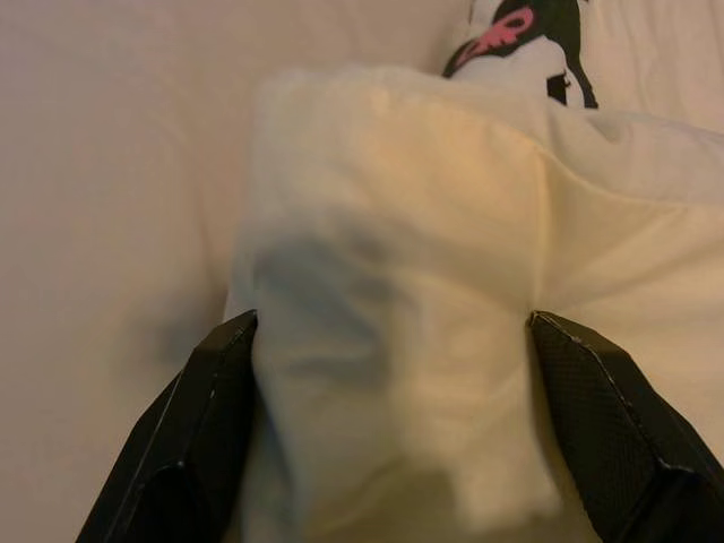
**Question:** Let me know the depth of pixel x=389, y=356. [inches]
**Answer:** 3 in

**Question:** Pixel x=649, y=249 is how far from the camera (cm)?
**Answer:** 11 cm

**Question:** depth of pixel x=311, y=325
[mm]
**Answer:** 89 mm

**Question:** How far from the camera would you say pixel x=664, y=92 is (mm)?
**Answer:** 234 mm

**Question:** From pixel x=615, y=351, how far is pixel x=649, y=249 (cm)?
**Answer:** 4 cm

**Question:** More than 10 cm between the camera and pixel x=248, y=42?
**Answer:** Yes

